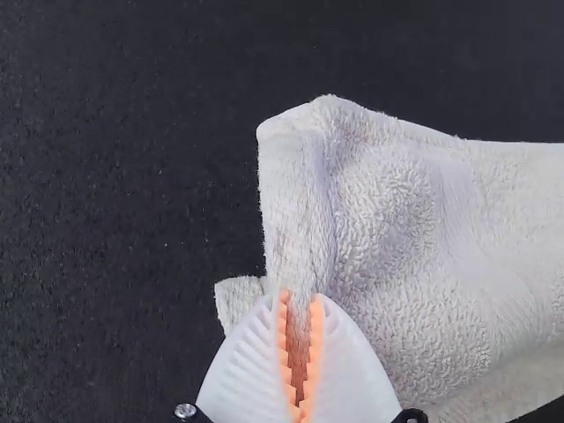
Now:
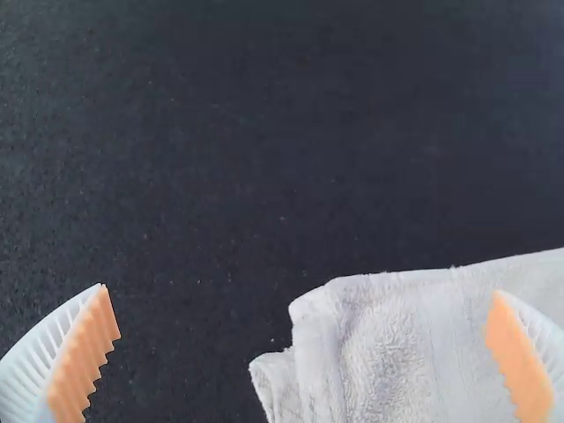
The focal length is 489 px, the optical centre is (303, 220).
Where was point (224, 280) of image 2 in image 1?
[201, 239]
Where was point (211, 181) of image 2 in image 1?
[179, 101]
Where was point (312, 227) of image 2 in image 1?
hidden
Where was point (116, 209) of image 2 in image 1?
[58, 151]
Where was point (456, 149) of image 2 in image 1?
[493, 57]
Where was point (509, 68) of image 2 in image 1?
out of view
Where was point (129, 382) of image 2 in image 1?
[90, 384]
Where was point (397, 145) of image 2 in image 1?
[423, 49]
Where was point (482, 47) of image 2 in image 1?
out of view
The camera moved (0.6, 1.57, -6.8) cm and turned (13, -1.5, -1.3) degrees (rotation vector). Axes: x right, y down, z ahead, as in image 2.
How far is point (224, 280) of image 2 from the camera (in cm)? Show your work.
Same point in image 1: (201, 239)
Lens distortion: small
With the camera's turn undone = (201, 239) rotated by (-13, 1.5, 1.3) degrees = (209, 350)
Parallax in y = 350 − 280 = 70 px
Pixels from centre = 350 − 220 = 130 px
Depth = (focal length × move down − pixels from centre × move ahead) ÷ parallax = (489 × 1.57 − 130 × (-6.8)) ÷ 70 = (767.73 − (-884)) ÷ 70 = 1651.73 ÷ 70 = 23.6 cm
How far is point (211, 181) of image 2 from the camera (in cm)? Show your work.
Same point in image 1: (179, 101)
Lens distortion: too large to triangulate
Estimated depth ≈ 25.8 cm
